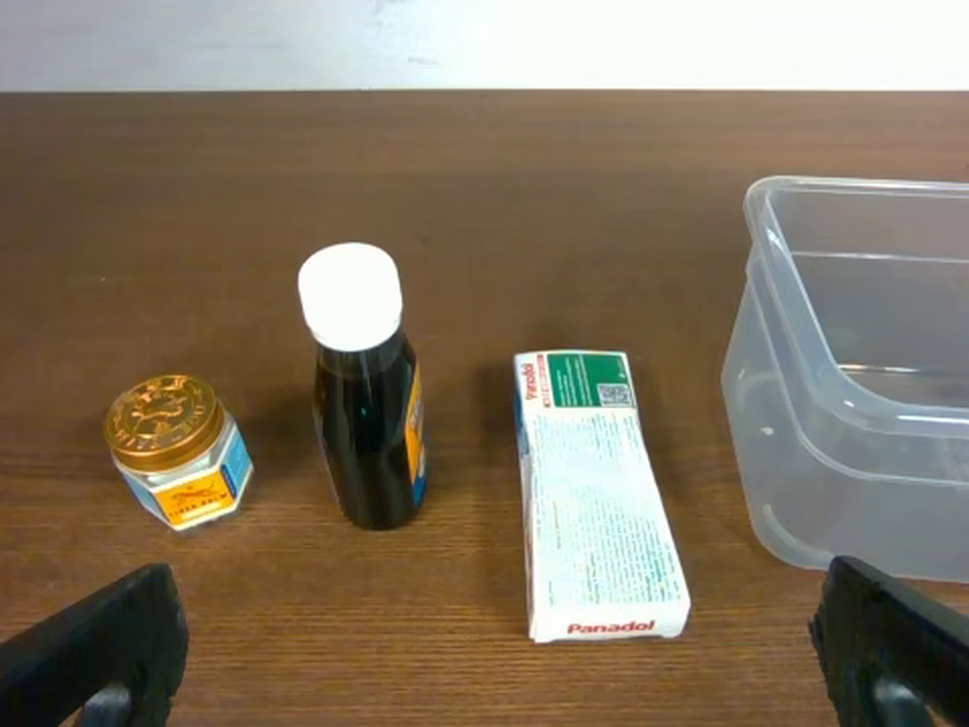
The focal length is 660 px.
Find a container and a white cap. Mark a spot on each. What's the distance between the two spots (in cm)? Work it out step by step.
Container: pixel (937, 364), depth ~ 32.4 cm
White cap: pixel (350, 283), depth ~ 19.6 cm
Difference across the image ~ 26.2 cm
Depth difference = 32.4 - 19.6 = 12.8 cm
Distance = sqrt(difference across the image**2 + depth difference**2) = sqrt(26.2**2 + 12.8**2) = 29.2 cm
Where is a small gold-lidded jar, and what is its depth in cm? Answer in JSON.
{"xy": [178, 453], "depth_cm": 22.9}
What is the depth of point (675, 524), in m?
0.266
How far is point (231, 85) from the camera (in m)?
0.572
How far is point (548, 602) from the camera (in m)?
0.214
